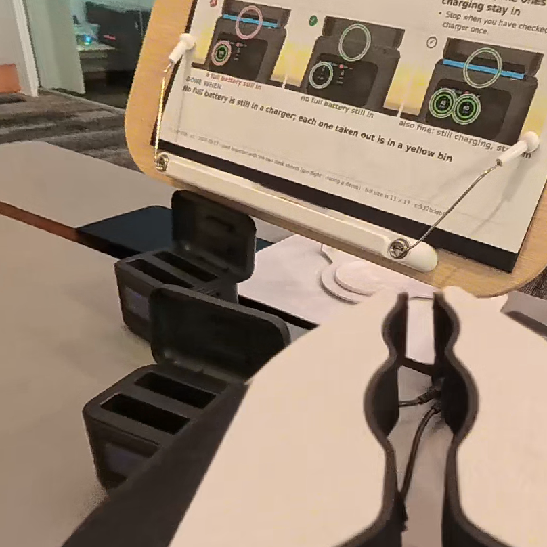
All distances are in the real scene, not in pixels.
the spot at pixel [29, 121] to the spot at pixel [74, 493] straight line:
3.698 meters
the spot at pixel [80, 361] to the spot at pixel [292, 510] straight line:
0.340 meters
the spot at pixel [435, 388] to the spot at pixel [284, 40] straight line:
0.248 meters
